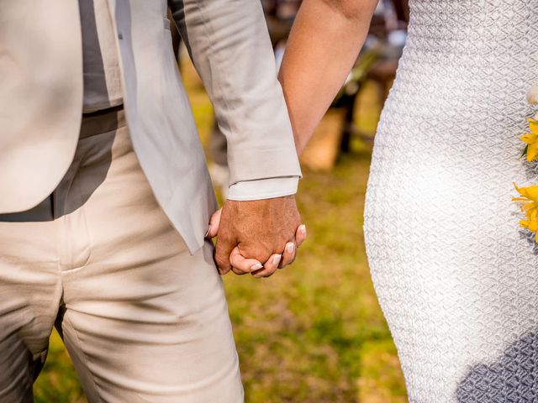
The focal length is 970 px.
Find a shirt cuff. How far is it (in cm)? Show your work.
Position in the image: (263, 188)
Edges: (228, 193), (298, 184)
Span in pixels = sqrt((298 - 228)^2 + (193 - 184)^2) = 71 px
Actual span: about 8.0 cm
Depth = focal length * actual span / span in pixels = 970 * 8.0 / 71 = 109.3 cm
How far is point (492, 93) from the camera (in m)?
1.137
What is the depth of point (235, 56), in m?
1.084
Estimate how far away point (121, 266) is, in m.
1.094
